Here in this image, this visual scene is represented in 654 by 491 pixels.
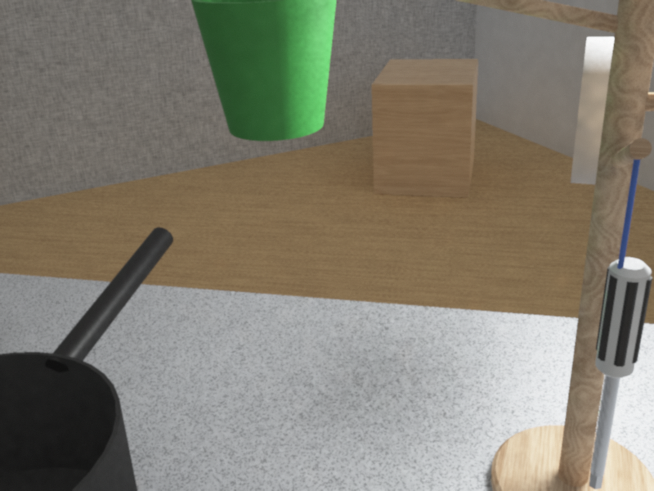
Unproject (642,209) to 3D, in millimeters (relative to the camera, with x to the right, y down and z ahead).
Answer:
(1232, -139, 2693)

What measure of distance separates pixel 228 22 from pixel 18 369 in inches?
12.49

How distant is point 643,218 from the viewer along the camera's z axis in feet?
8.618

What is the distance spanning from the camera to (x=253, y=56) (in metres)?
0.397

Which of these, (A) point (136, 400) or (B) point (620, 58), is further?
(A) point (136, 400)

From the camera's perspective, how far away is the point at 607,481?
20.17 inches

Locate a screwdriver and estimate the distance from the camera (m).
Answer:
(618, 346), 0.333 m

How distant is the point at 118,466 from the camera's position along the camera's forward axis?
440 millimetres

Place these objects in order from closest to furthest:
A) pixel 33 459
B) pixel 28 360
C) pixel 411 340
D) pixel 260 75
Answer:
pixel 260 75
pixel 28 360
pixel 33 459
pixel 411 340

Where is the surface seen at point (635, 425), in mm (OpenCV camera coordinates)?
(261, 152, 585)

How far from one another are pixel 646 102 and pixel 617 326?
0.136m

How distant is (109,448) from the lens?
42.6 centimetres

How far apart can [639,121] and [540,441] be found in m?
0.280

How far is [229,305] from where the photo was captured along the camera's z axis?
2.609 ft

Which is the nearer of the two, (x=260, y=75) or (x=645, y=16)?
(x=645, y=16)

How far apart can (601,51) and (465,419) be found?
32.2 centimetres

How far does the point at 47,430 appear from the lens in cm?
55.3

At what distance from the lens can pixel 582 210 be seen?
2.716 m
